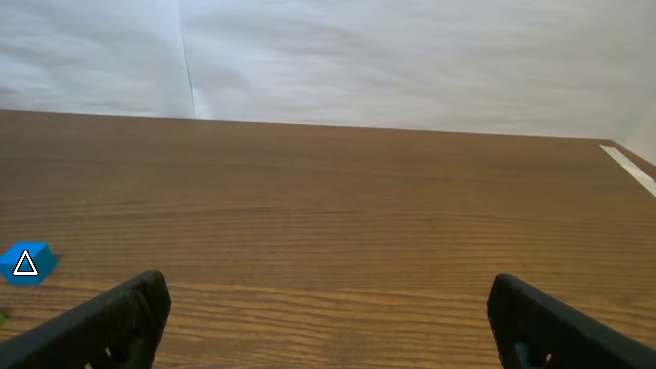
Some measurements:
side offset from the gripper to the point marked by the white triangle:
26 cm left.
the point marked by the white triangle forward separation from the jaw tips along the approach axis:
14 cm.
